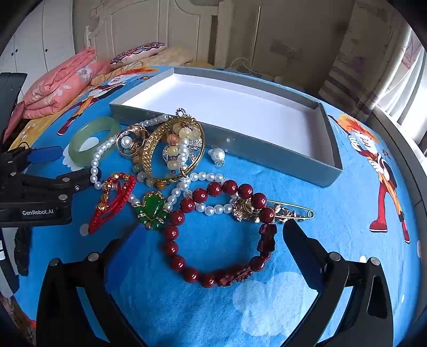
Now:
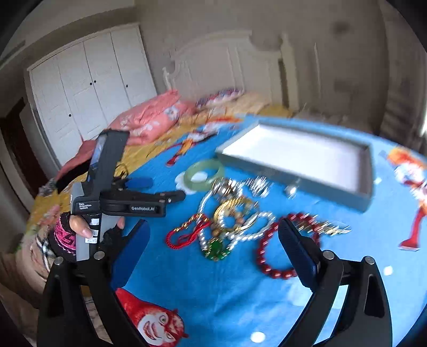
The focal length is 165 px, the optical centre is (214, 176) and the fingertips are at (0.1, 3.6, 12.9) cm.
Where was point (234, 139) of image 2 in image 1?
[138, 89]
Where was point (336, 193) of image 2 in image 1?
[287, 161]
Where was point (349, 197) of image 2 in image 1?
[307, 167]
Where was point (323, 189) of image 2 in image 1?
[266, 154]
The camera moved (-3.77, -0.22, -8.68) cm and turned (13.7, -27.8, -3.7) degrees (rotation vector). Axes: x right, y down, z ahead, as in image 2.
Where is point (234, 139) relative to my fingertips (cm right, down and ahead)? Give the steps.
Match in image 1: (138, 89)
Lens distortion: too large to triangulate
Estimated depth ≈ 36.2 cm
Right of the camera ≈ 4.4 cm
Down from the camera ≈ -8.3 cm
Offset = (right, down, depth) − fingertips = (4.4, -8.3, 36.2) − (0.1, 3.6, 12.9) = (4.3, -11.9, 23.3) cm
Between the fingers? no
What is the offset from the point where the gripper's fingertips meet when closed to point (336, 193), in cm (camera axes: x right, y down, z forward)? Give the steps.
Match in image 1: (287, 161)
Lens distortion: too large to triangulate
Estimated depth ≈ 18.7 cm
Right of the camera ≈ 17.3 cm
Down from the camera ≈ 2.5 cm
Offset = (right, down, depth) − fingertips = (17.3, 2.5, 18.7) − (0.1, 3.6, 12.9) = (17.2, -1.1, 5.8) cm
Between the fingers? no
